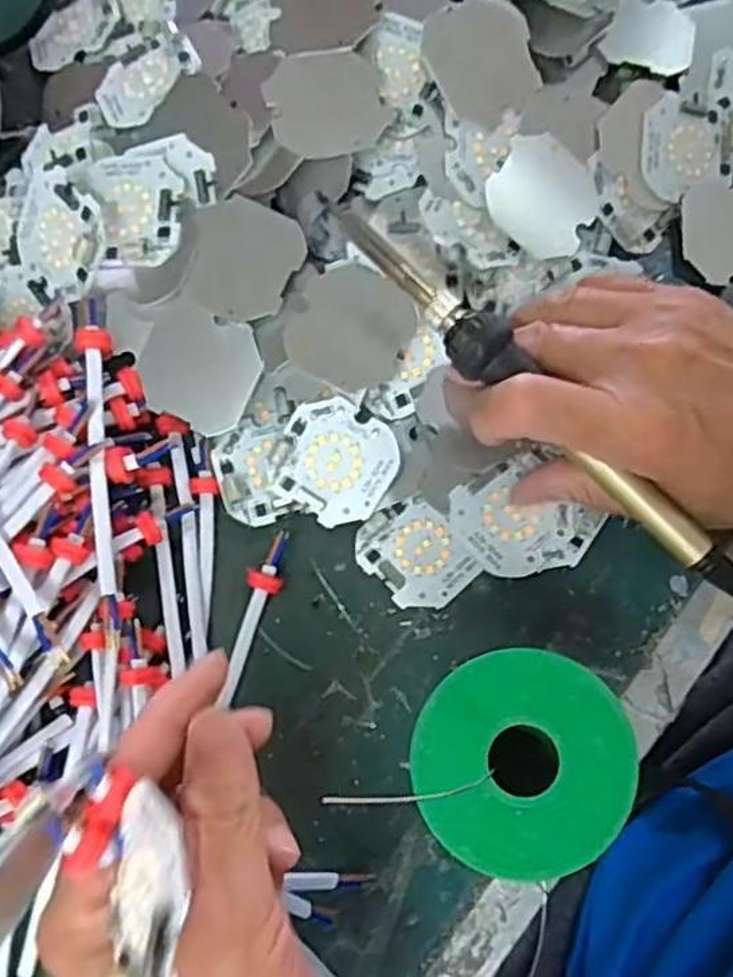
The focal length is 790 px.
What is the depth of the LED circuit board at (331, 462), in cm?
32.0
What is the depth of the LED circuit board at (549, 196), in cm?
33.5
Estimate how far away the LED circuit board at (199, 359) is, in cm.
32.1
